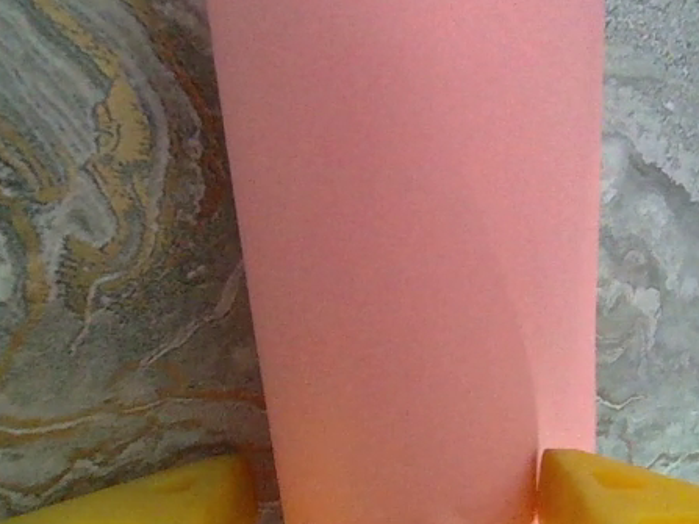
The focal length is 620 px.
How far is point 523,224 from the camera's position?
8.0 cm

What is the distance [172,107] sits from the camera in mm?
78

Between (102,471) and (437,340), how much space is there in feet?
0.156

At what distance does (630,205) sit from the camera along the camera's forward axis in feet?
0.447

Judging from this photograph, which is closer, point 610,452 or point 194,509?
point 194,509

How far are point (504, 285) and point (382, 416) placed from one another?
2.3 cm

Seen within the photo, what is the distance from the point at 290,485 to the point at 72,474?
2.9 centimetres

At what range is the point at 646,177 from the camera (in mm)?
137

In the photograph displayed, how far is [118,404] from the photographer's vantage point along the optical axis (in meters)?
0.082

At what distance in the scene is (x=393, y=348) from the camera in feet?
0.253

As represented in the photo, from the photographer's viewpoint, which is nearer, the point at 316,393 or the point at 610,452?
the point at 316,393

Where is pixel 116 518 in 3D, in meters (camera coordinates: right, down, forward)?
(-0.027, 0.030, 0.072)

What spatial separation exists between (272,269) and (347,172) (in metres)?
0.016

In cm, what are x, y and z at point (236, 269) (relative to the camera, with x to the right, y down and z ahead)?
(-1.6, 0.1, 8.7)

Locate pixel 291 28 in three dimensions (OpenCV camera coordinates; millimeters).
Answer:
(-6, -26, 67)

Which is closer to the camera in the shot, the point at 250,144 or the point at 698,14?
the point at 250,144

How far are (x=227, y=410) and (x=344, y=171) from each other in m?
0.042

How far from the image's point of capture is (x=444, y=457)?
0.082 meters

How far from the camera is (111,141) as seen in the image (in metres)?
0.075

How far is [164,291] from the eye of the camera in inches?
3.24
